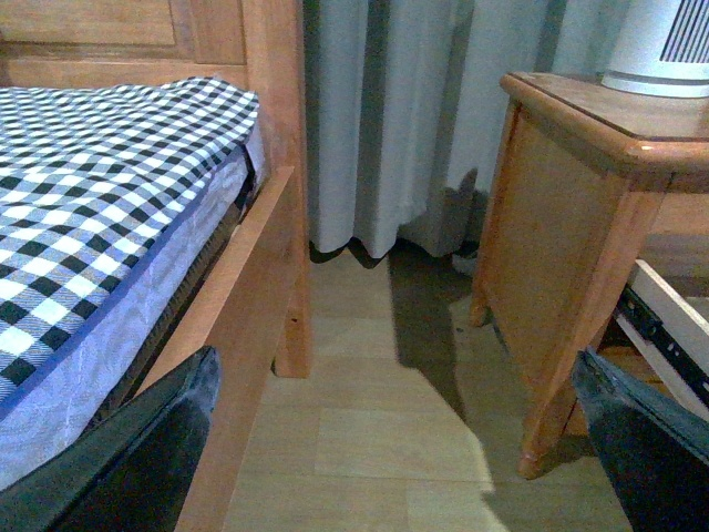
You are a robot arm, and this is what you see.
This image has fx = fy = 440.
> Say which is nearer to the lens: the nightstand at (554, 245) or the surface at (104, 220).
Should be the surface at (104, 220).
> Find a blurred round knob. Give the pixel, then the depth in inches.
The camera can't see the blurred round knob from here.
> Tell me: the surface at (120, 346) or the surface at (480, 426), which is nearer the camera?
the surface at (120, 346)
> How far does the surface at (328, 467) sit from the checked sheet at (90, 222) in inches? Round it.
~20 in
